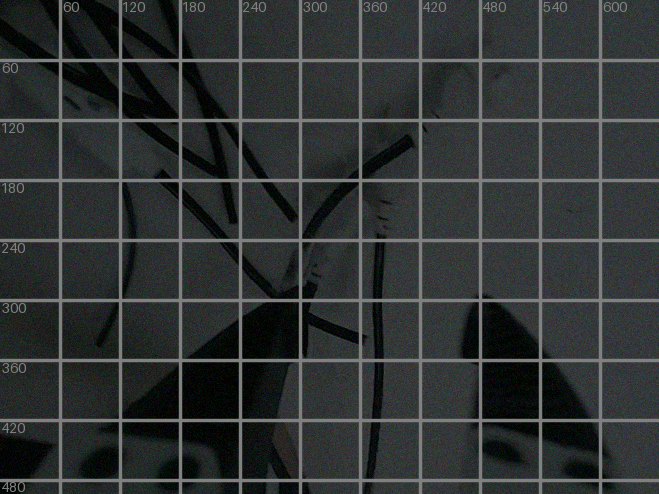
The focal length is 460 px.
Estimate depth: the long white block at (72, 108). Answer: approx. 171 millimeters
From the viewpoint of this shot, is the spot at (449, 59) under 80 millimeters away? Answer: no
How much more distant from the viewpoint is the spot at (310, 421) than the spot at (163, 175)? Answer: approx. 69 millimeters
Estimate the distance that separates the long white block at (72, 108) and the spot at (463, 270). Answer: approx. 179 millimeters
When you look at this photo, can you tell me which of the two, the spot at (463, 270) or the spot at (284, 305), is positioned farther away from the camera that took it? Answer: the spot at (463, 270)
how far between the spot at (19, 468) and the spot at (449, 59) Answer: approx. 308 millimeters
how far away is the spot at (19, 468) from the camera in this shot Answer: approx. 258 millimeters
